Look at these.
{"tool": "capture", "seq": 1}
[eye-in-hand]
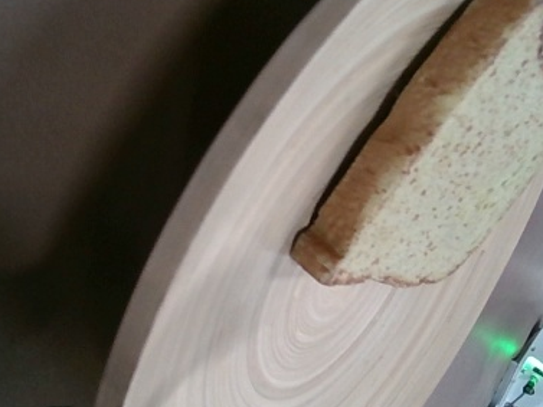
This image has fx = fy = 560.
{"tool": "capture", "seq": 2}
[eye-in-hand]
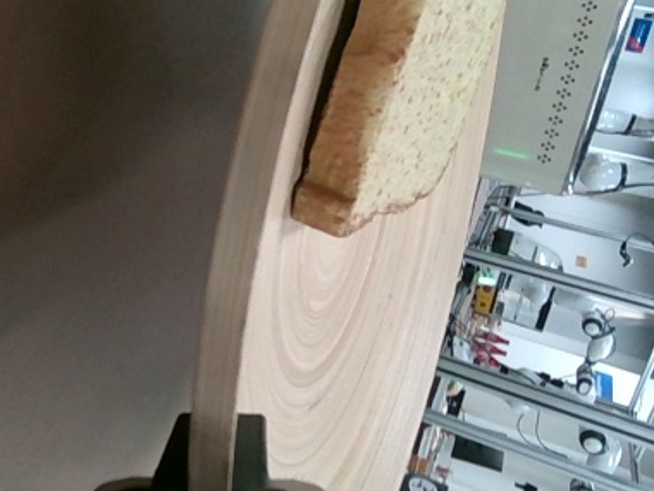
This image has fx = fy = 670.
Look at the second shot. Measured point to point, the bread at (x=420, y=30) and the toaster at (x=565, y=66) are 55.8 centimeters apart.
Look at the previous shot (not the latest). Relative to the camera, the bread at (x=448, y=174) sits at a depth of 21.5 centimeters.
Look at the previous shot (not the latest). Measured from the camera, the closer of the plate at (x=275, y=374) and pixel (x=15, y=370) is pixel (x=15, y=370).
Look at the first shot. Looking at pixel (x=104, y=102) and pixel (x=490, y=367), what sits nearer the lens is pixel (x=104, y=102).
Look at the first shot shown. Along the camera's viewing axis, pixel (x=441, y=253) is 26.4 centimeters out.
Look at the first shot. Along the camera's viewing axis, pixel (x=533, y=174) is 28.7 centimeters out.
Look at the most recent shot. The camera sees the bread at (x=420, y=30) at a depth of 15.1 centimeters.
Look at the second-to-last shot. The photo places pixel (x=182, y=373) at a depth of 15.2 centimeters.
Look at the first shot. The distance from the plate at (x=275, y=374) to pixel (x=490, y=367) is 77.2 centimeters.
